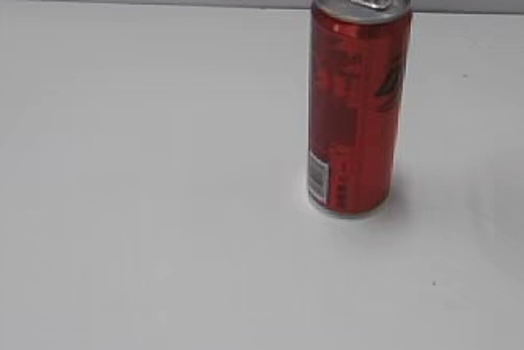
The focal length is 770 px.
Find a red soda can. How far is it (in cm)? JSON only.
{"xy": [362, 16], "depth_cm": 41.5}
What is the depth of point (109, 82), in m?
0.62
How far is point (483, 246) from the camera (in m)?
0.51
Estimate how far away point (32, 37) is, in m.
0.67
